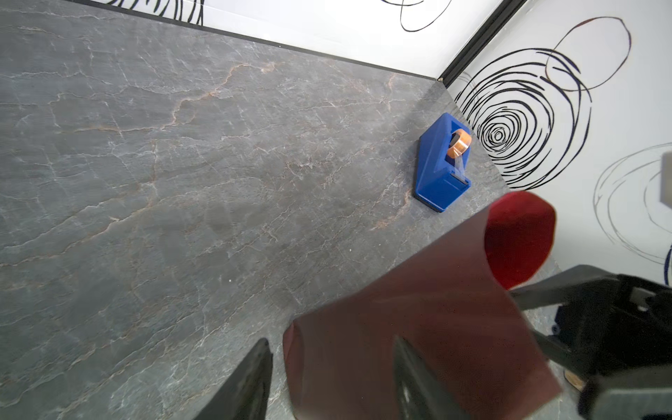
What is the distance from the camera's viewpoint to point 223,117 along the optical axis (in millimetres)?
292

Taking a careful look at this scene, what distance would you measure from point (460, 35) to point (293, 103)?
1.690ft

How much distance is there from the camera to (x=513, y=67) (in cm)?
56.6

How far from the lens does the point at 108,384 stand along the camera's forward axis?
0.161 meters

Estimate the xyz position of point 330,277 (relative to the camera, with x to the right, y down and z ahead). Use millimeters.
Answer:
(-4, 68, 263)

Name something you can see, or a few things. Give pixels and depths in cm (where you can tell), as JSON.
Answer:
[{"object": "blue tape dispenser", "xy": [441, 164], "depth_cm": 36.6}, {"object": "paper", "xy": [418, 320]}]

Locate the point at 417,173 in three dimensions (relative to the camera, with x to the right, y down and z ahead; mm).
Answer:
(143, -63, 402)

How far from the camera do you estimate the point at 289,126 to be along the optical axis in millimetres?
333

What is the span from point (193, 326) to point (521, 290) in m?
0.245

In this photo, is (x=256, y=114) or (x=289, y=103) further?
(x=289, y=103)

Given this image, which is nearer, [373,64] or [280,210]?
[280,210]

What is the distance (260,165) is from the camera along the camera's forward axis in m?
0.286

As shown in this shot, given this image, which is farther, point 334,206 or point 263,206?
point 334,206

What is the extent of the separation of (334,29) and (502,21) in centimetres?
42.5

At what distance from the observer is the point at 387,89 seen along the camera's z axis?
49.9 cm

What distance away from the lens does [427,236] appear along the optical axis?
35.9 centimetres

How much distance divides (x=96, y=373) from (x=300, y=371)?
0.141 metres

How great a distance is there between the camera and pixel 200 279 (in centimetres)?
21.0
